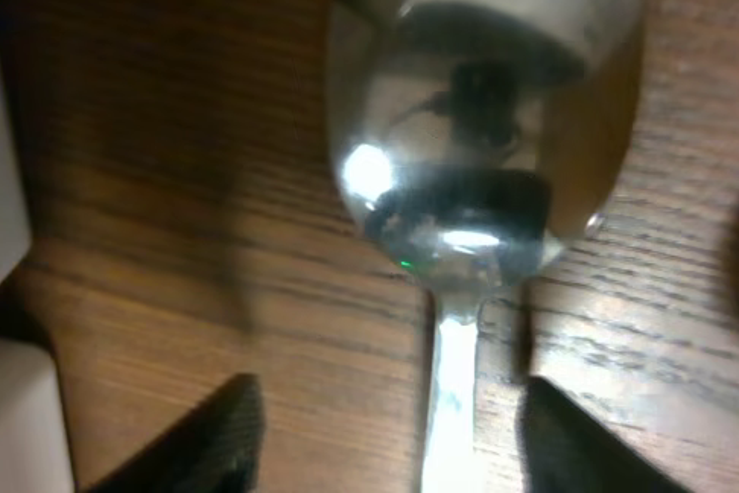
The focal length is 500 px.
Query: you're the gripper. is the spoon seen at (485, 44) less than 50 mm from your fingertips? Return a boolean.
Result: false
